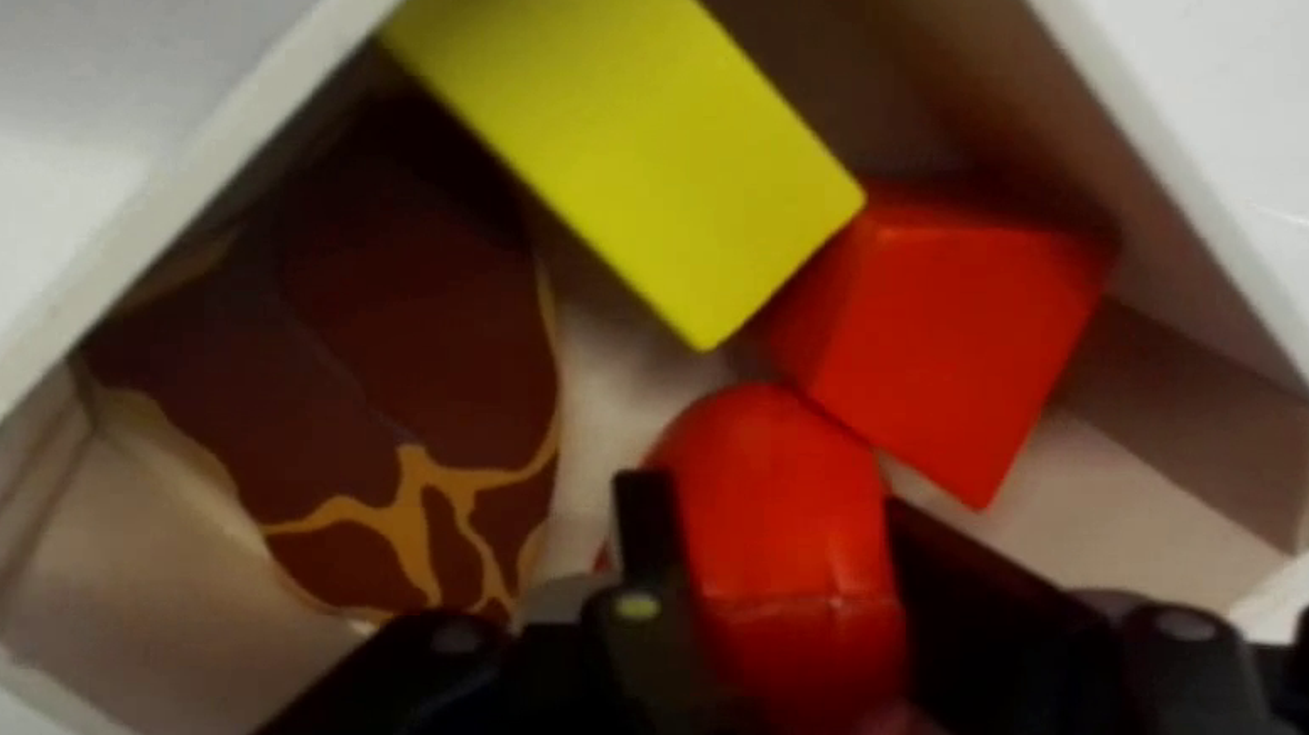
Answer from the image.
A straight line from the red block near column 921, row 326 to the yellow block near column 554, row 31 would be six centimetres long.
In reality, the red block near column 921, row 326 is three centimetres wide.
